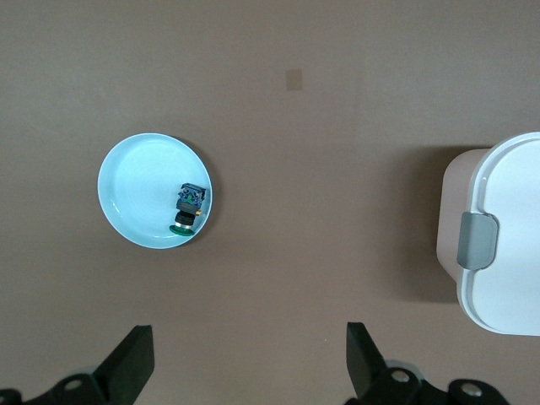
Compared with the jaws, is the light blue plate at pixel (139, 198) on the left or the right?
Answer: left
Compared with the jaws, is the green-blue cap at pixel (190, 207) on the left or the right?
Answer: left
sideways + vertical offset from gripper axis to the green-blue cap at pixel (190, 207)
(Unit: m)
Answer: left: 0.116m, then up: 0.031m
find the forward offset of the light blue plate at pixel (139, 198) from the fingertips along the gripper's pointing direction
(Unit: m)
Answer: 0.374m
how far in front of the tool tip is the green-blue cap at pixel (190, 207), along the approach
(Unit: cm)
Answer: 34.0cm
